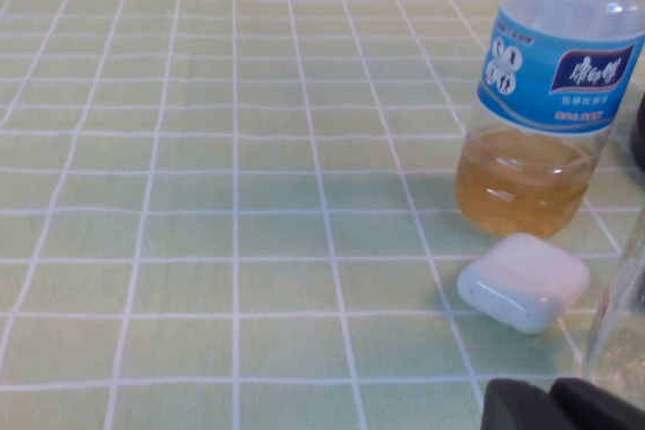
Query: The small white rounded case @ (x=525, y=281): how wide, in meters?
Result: Probably around 0.042 meters.
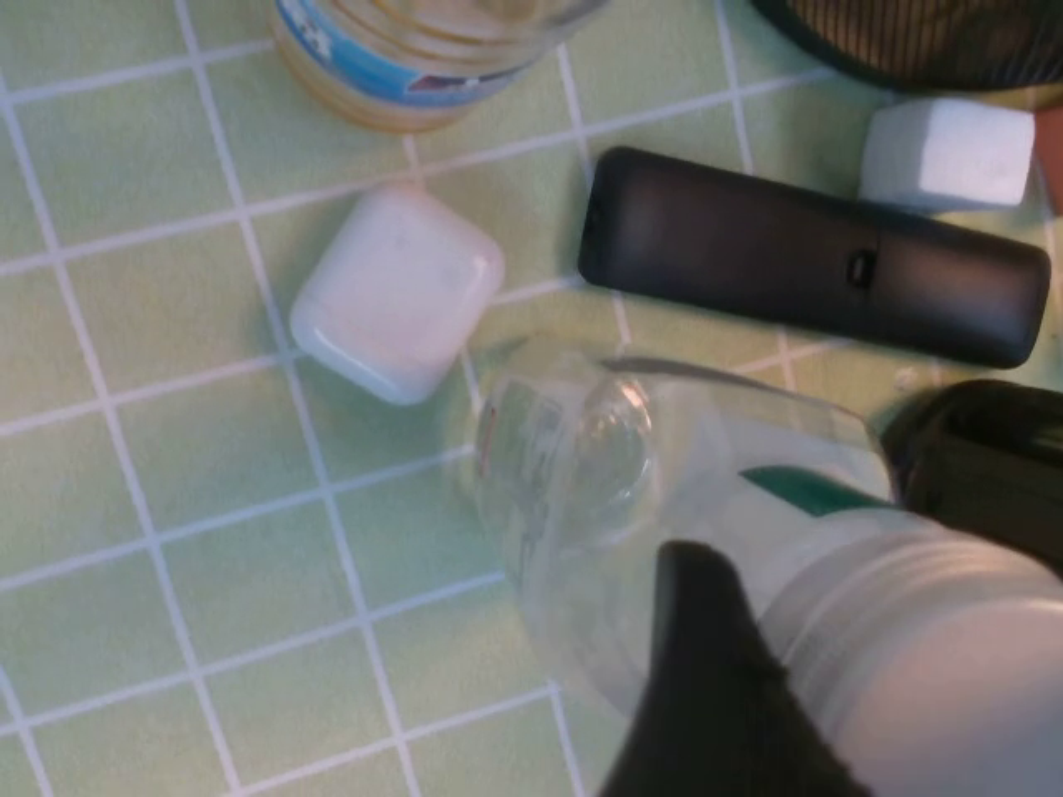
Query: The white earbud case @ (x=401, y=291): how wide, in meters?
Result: Probably around 0.043 meters.
